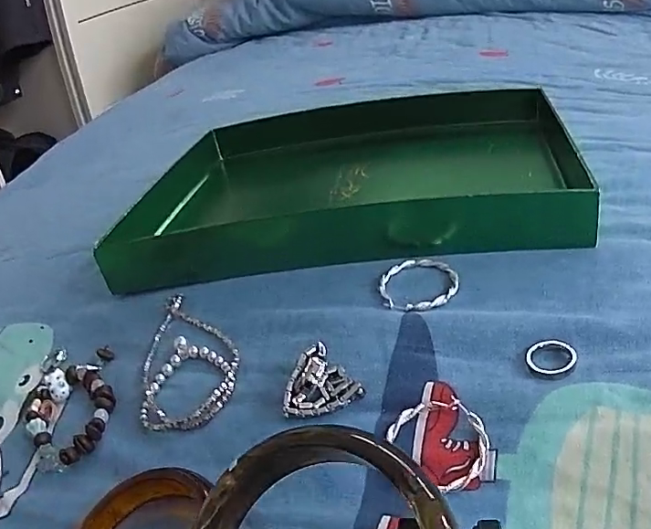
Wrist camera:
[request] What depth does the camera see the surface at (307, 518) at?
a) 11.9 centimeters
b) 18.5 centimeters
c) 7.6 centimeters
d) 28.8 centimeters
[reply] b)
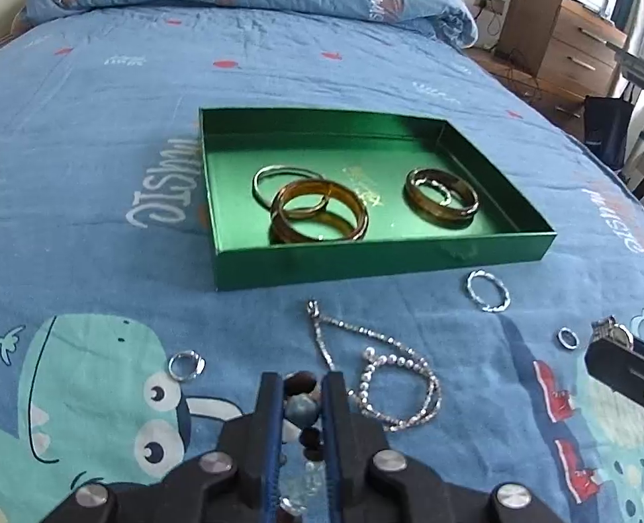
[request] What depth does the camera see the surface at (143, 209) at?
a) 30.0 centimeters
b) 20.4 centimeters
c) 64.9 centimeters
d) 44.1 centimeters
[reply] a)
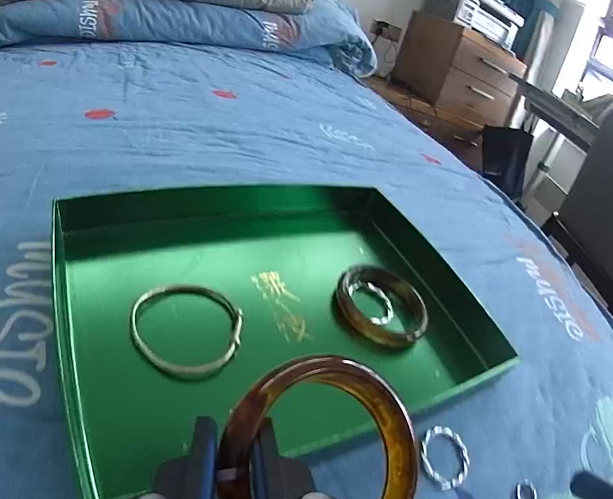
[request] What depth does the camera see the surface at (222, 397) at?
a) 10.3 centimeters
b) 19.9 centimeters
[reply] b)
